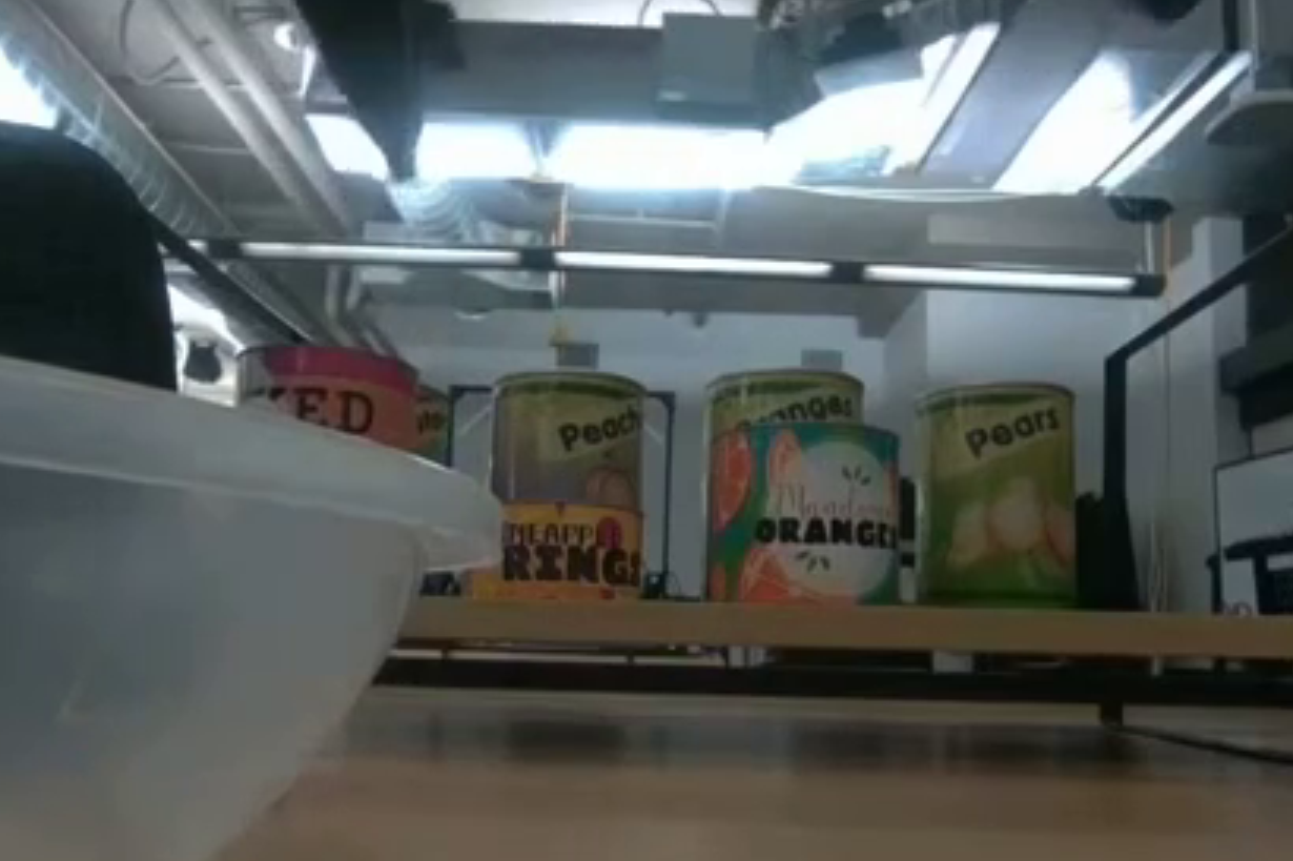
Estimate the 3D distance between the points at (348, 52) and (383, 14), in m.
0.019
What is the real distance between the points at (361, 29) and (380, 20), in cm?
0.8
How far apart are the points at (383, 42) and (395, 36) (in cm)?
0.6
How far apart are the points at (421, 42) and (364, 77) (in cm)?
4.6
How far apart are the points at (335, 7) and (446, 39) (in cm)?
5.9
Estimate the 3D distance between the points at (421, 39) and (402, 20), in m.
0.037
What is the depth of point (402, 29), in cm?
38.7
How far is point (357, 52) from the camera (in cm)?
38.7
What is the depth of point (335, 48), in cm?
38.5
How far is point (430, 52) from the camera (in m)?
0.429
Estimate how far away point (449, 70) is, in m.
0.495
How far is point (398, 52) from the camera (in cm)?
38.7
